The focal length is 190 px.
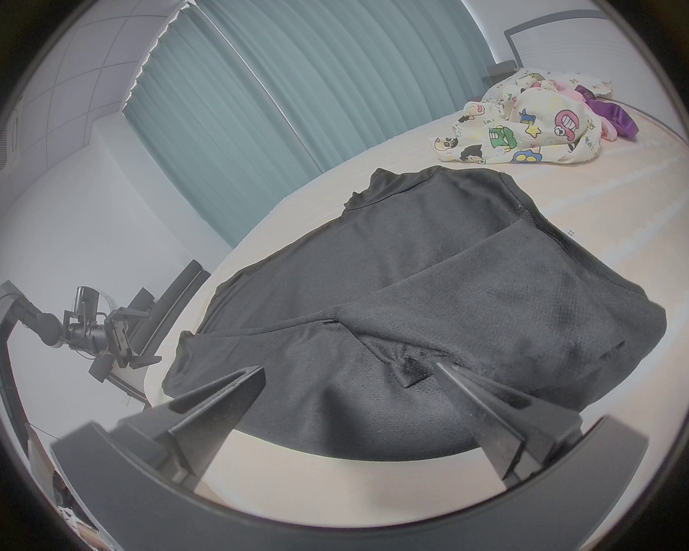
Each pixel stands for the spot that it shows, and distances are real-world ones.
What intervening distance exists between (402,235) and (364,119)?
151.5 cm

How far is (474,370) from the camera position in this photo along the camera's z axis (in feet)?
0.228

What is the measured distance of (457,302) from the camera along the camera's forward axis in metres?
0.100

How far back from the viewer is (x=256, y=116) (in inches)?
47.56

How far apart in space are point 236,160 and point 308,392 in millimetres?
2142

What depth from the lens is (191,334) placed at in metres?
0.311

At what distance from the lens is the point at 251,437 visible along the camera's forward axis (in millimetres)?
103

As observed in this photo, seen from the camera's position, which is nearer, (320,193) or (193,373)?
(193,373)

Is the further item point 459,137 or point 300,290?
point 459,137

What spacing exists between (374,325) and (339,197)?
1.341 feet

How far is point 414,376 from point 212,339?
28.9cm

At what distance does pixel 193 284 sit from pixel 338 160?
6.409ft

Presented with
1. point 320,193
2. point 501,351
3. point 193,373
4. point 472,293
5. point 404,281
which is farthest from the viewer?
point 320,193

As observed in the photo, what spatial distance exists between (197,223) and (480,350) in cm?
265.1

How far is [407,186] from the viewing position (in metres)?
0.270

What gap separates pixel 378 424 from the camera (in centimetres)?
7.6

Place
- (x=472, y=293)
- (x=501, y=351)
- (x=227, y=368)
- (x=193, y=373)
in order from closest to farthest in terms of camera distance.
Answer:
1. (x=501, y=351)
2. (x=472, y=293)
3. (x=227, y=368)
4. (x=193, y=373)

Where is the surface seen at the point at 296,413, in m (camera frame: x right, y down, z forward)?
(-0.031, 0.088, 0.101)

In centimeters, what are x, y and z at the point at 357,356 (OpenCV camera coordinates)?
(0.9, 5.2, 11.4)

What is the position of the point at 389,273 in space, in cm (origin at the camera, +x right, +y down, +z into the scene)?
(4.0, -0.2, 16.6)

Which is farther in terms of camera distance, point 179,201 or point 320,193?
point 179,201

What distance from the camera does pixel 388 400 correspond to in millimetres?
84

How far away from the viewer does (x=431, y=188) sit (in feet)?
0.763
